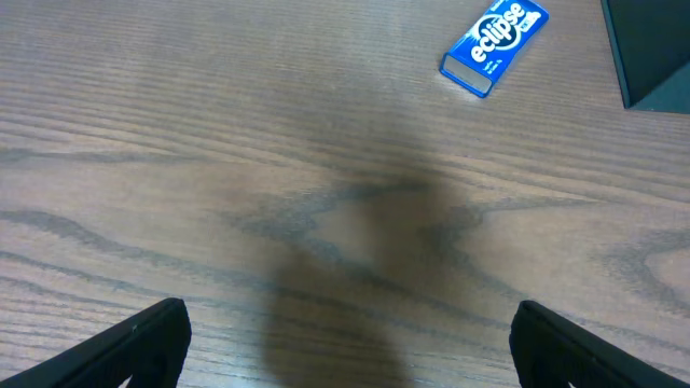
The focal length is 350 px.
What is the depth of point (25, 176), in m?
0.220
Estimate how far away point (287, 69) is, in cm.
25.0
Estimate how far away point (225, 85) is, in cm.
24.5
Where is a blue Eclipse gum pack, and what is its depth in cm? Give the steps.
Location: (475, 63)
Endpoints: (474, 26), (513, 57)
Apparent size = √((513 − 474)² + (57 − 26)²) = 50 px
Real size ≈ 3.4 cm
Depth = focal length × real size ÷ apparent size = 350 × 3.4 ÷ 50 = 23.8 cm
